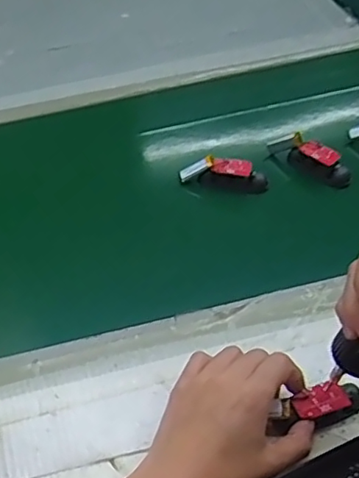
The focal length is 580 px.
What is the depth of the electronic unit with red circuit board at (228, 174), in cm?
55.4
